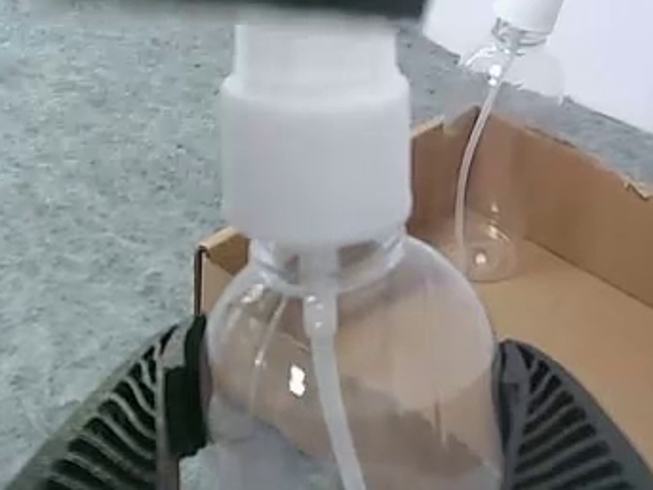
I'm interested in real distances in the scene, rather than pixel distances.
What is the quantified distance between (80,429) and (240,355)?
0.022 meters

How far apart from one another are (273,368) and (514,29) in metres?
0.230

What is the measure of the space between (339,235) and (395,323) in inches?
0.65

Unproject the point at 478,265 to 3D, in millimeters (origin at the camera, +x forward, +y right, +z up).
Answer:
(341, 61, -8)

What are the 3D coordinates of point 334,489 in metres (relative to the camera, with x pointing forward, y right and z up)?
(0.119, 0.001, -0.033)

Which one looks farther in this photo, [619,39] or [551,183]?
[619,39]

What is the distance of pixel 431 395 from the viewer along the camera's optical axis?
0.115 metres

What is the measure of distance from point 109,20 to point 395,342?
1.248ft

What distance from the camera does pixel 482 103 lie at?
335 mm

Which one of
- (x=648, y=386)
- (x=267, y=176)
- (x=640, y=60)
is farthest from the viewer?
(x=640, y=60)

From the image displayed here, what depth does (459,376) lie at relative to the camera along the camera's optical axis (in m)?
0.116

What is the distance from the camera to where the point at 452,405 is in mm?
116

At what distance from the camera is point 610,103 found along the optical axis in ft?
1.676

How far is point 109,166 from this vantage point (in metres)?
0.359

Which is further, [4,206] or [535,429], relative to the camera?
[4,206]

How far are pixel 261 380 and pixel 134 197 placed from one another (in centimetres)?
24.1

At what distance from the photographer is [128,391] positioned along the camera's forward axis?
0.386 ft

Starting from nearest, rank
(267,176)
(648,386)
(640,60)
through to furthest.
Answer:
(267,176), (648,386), (640,60)

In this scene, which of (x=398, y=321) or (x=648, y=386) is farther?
(x=648, y=386)

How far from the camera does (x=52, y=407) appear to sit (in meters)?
0.273

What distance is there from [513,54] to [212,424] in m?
0.231

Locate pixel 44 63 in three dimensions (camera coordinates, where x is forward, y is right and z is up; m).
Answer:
(0.410, -0.132, 0.086)

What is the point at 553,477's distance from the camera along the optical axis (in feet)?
0.327
